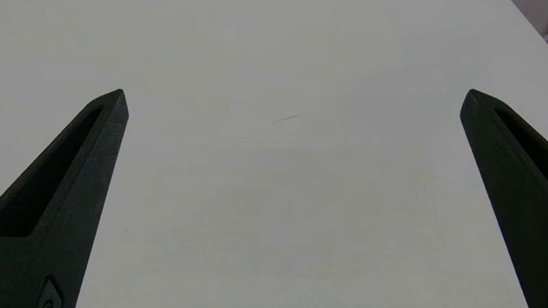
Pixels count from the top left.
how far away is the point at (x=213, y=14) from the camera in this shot 406 mm.
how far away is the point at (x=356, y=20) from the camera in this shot 405 mm.
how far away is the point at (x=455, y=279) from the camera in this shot 249 mm.
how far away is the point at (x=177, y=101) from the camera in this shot 328 mm.
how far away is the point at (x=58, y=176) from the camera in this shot 98 mm.
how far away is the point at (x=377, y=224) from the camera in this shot 268 mm.
